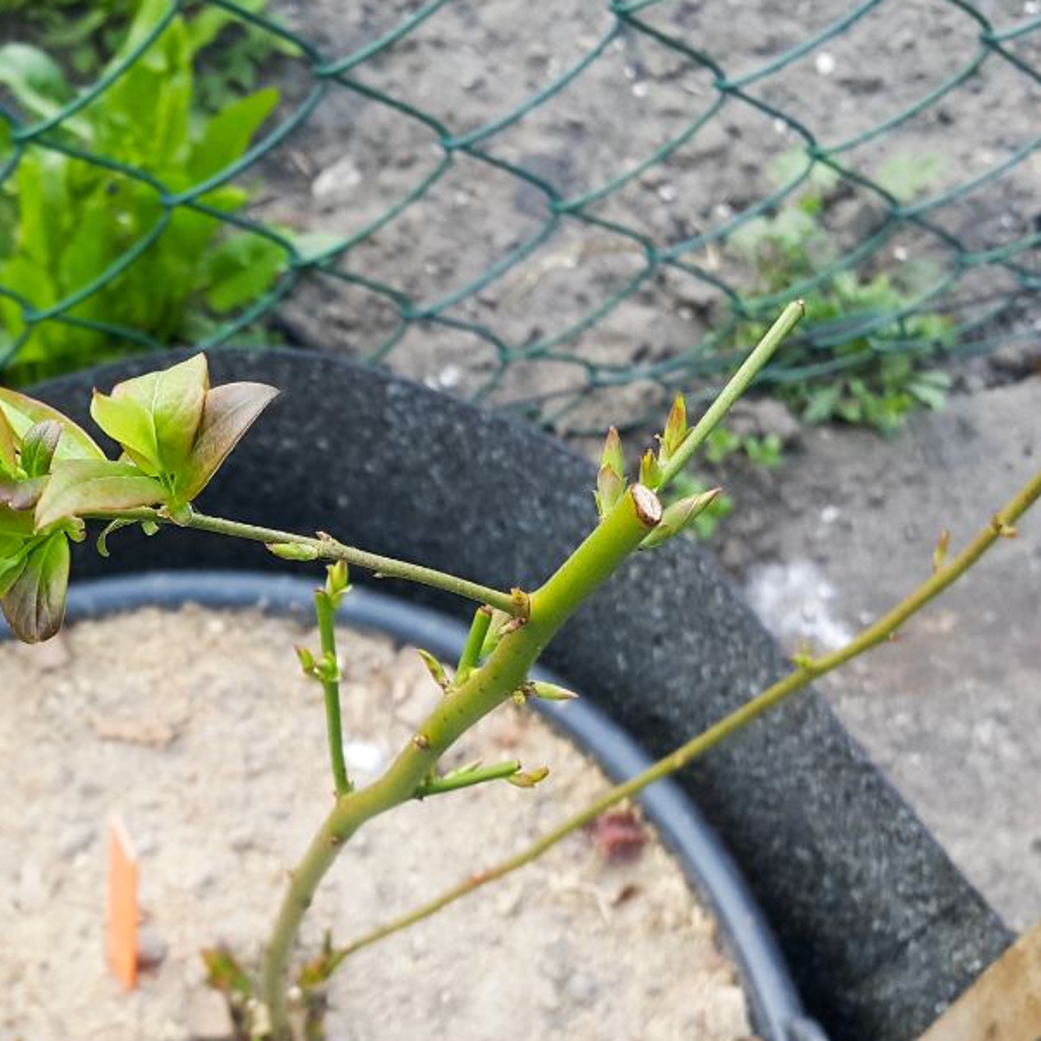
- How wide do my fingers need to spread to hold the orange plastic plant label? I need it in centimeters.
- 1.0 centimeters
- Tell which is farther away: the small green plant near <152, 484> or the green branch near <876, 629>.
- The green branch
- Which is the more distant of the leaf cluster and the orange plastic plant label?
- The orange plastic plant label
